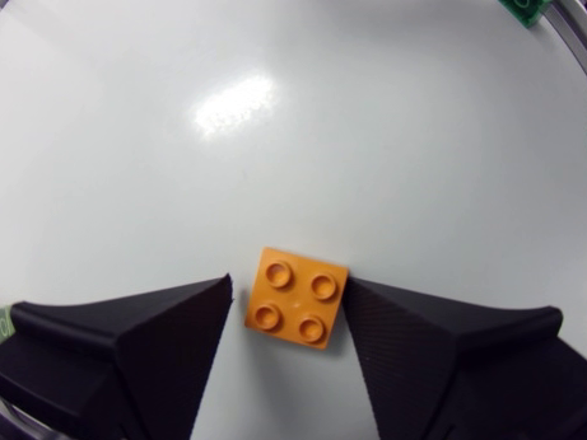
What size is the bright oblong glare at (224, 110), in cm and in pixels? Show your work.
True size ≈ 4.1 cm
Endpoints: (196, 125), (272, 87)
Apparent size = sqrt((272 - 196)^2 + (125 - 87)^2) = 85 px
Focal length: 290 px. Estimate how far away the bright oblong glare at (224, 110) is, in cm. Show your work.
Depth = focal length * true size / apparent size = 290 * 4.1 / 85 = 14.0 cm
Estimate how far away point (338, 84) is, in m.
0.126
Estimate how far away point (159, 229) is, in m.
0.129
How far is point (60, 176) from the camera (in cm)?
14.6
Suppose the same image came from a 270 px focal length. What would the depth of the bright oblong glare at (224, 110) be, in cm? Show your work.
Depth = focal length * true size / apparent size = 270 * 4.1 / 85 = 13.0 cm
